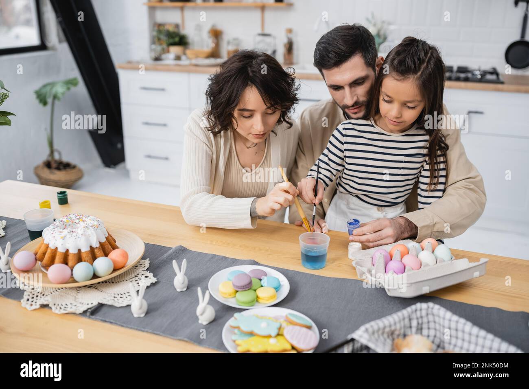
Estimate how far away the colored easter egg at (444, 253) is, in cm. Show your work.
Edges: (433, 253), (451, 253)
Actual span ≈ 4.8 cm
Span in the image = 451 - 433 = 18 px
Focal length ≈ 470 px
Distance = focal length · actual span / span in the image = 470 · 4.8 / 18 = 125.3 cm
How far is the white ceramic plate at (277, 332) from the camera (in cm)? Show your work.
Edges: (222, 331), (318, 330)
Actual span ≈ 20.5 cm
Span in the image = √((318 - 222)² + (331 - 330)²) = 96 px
Distance = focal length · actual span / span in the image = 470 · 20.5 / 96 = 100.4 cm
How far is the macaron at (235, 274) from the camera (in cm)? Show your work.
Edges: (227, 279), (243, 271)
Actual span ≈ 4.4 cm
Span in the image = √((243 - 227)² + (279 - 271)²) = 18 px
Distance = focal length · actual span / span in the image = 470 · 4.4 / 18 = 114.9 cm
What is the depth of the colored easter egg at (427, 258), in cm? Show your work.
Edges: (417, 258), (435, 258)
Actual span ≈ 4.6 cm
Span in the image = 435 - 417 = 18 px
Distance = focal length · actual span / span in the image = 470 · 4.6 / 18 = 120.1 cm
